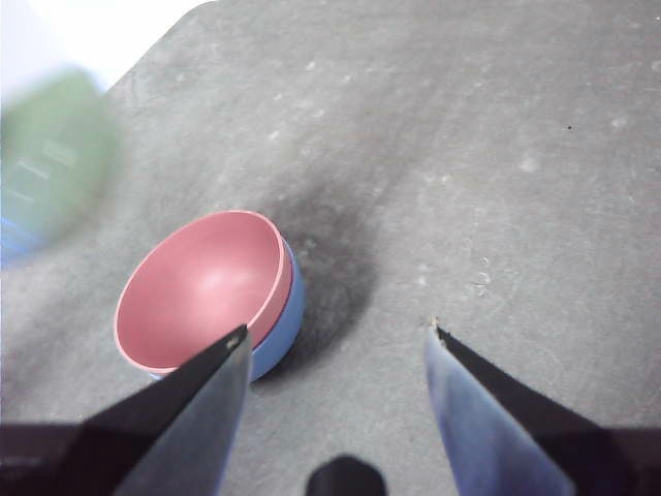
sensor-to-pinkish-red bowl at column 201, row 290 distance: 44 cm
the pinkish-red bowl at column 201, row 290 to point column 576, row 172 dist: 36 cm
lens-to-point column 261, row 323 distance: 33 cm
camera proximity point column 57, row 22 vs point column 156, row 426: Point column 156, row 426
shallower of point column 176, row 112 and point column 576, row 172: Point column 576, row 172
